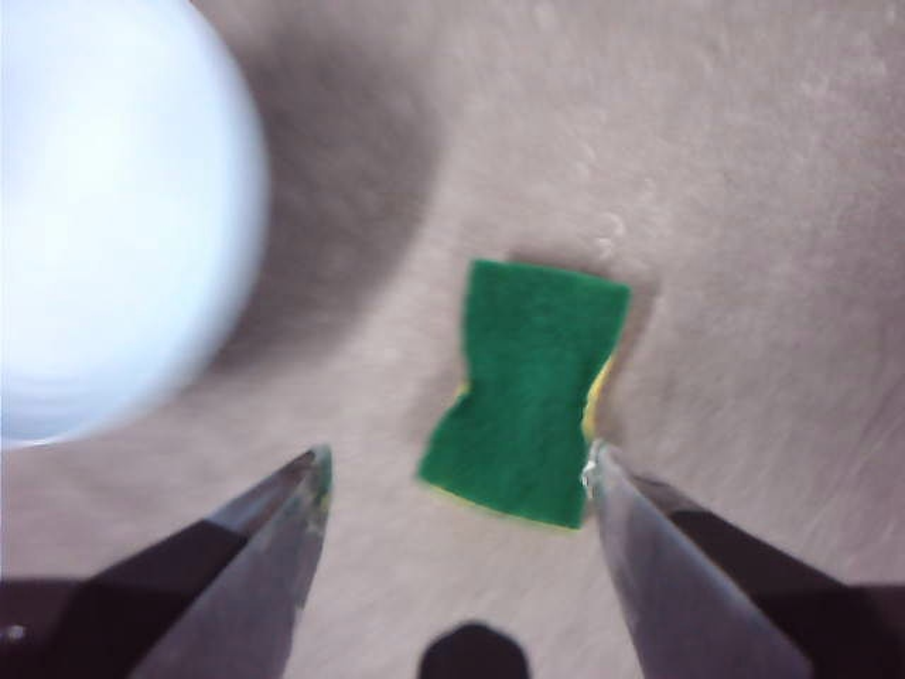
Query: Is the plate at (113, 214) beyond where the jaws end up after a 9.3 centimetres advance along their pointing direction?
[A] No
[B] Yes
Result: B
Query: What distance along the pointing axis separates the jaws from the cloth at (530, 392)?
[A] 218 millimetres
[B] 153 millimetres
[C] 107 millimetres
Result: C
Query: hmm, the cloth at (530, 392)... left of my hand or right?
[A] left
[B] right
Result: B
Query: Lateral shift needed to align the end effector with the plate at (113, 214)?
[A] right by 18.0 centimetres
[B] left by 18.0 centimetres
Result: B
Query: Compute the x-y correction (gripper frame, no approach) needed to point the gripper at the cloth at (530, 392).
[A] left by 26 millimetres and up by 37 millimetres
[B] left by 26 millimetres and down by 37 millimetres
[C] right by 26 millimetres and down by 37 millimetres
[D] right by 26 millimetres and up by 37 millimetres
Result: C
